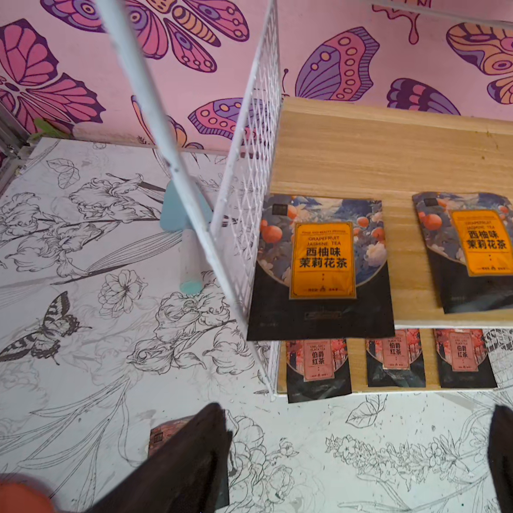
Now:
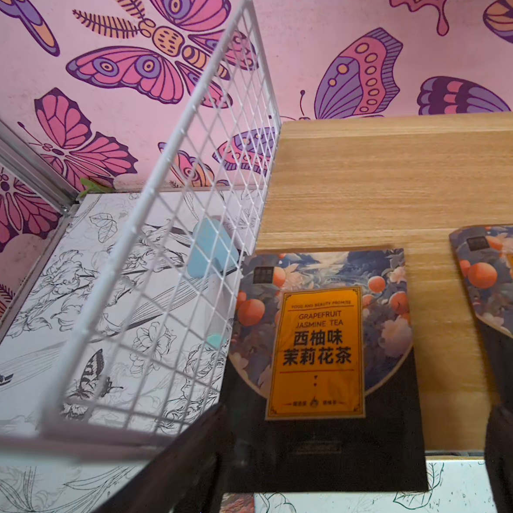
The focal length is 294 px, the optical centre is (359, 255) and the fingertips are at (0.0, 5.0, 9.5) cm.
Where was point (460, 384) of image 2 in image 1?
[415, 285]
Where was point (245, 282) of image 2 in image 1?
[266, 213]
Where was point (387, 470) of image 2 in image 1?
[370, 327]
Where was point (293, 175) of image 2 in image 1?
[295, 140]
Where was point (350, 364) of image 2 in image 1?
[346, 268]
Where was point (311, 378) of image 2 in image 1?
[319, 275]
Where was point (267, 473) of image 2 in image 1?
[292, 329]
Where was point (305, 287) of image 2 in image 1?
[312, 220]
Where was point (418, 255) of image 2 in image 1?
[390, 207]
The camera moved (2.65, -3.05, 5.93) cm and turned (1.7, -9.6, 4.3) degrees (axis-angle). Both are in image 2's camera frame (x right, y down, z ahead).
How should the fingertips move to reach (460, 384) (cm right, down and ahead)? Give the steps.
In image 1: (415, 285)
Lens distortion: small
With the camera's turn undone = (415, 285) rotated by (-1.7, 9.6, -4.3) degrees = (471, 289)
Disparity in y = 289 - 384 = -95 px
Pixels from centre = 289 - 255 = 34 px
Depth = (focal length * move down - pixels from centre * move ahead) / disparity = (294 * (-3.05) - 34 * 5.93) / (-95) = (-896.7 - 201.62) / (-95) = -1098.32 / (-95) = 11.6 cm
Right of the camera ~ 4.0 cm
Down from the camera ~ 4.8 cm
From the fingertips = (right, down, depth) - fingertips = (4.0, 4.8, 11.6) - (0.0, 5.0, 9.5) = (4.0, -0.2, 2.1) cm
Between the fingers? no
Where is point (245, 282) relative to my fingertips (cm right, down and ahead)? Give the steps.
In image 1: (266, 213)
Lens distortion: small
With the camera's turn undone = (266, 213) rotated by (-1.7, 9.6, -4.3) degrees = (316, 228)
Disparity in x = 316 - 245 = 71 px
Pixels from centre = 316 - 359 = -43 px
Depth = (focal length * move right - pixels from centre * move ahead) / disparity = (294 * 2.65 - (-43) * 5.93) / 71 = (779.1 - (-254.99)) / 71 = 1034.09 / 71 = 14.6 cm
Right of the camera = (x - centre x) * depth / focal length = (245 - 359) * 14.6 / 294 = -5.7 cm
Down from the camera = (y - centre y) * depth / focal length = (282 - 255) * 14.6 / 294 = 1.3 cm
From the fingertips = (right, down, depth) - fingertips = (-5.7, 1.3, 14.6) - (0.0, 5.0, 9.5) = (-5.7, -3.7, 5.1) cm
Between the fingers? no
